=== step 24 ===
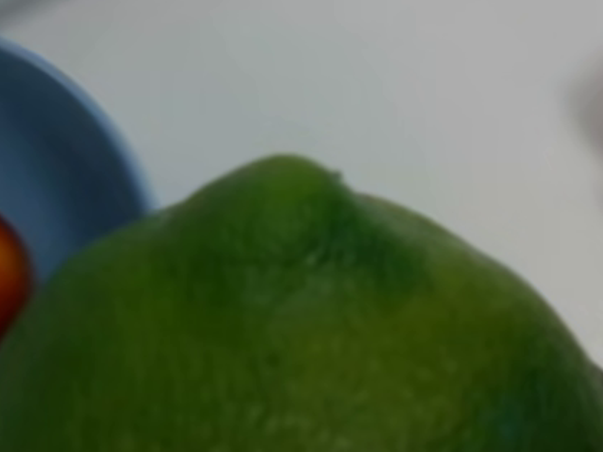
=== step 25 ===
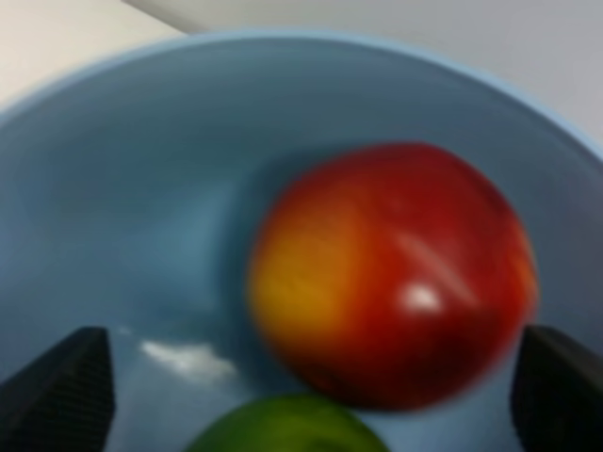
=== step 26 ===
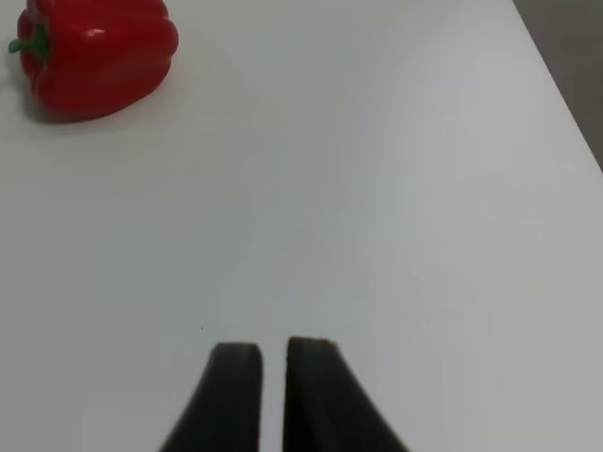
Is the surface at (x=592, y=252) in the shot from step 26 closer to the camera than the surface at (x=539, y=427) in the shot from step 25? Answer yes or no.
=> No.
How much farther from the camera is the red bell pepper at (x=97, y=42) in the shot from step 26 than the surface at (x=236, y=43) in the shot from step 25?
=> 30.8 cm.
